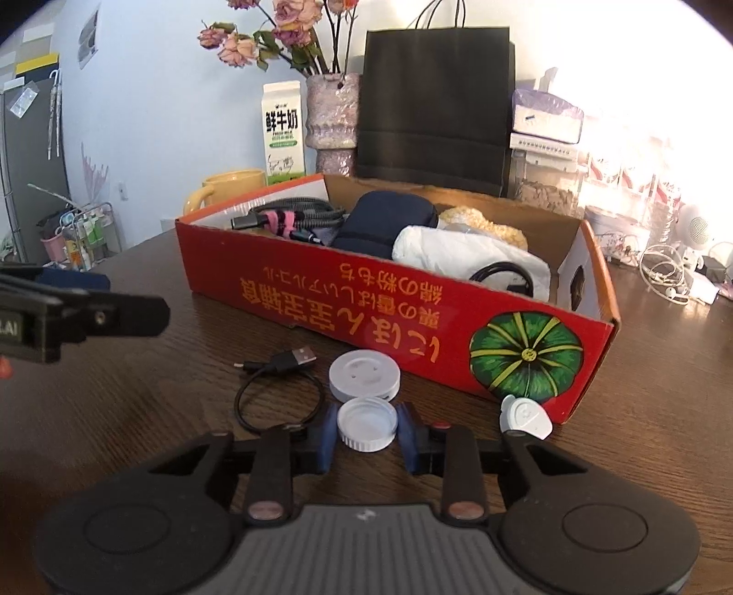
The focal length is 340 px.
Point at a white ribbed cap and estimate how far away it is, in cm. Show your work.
Position in the image: (367, 420)
Edges: (367, 397), (367, 451)
Apparent span = 451 - 397 = 54 px
True span ≈ 2.5 cm
Distance from the camera = focal length · true span / apparent span = 340 · 2.5 / 54 = 15.7 cm
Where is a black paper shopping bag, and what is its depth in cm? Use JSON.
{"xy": [436, 89], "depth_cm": 43.1}
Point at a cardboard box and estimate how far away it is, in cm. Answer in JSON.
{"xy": [464, 335], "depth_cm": 17.0}
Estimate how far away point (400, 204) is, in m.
0.26
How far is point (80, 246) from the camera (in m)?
1.23
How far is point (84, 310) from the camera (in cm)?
9.1
